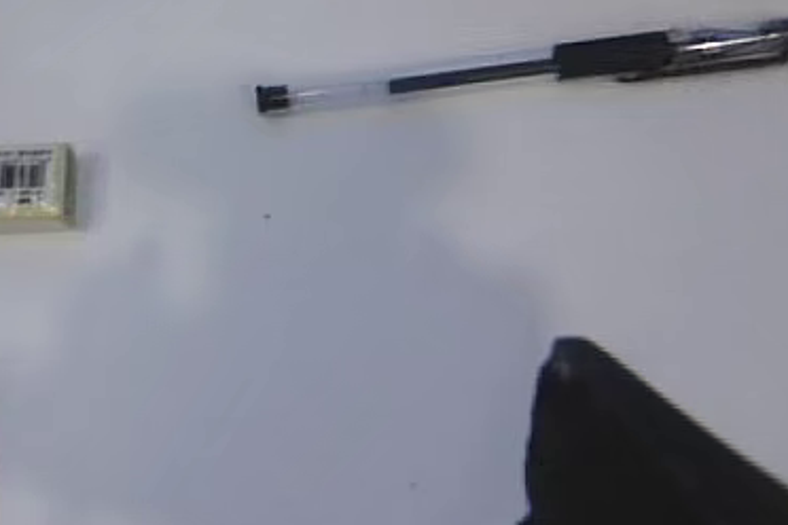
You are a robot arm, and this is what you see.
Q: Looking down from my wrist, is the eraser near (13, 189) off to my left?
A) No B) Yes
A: B
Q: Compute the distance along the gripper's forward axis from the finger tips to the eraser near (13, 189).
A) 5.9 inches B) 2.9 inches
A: A
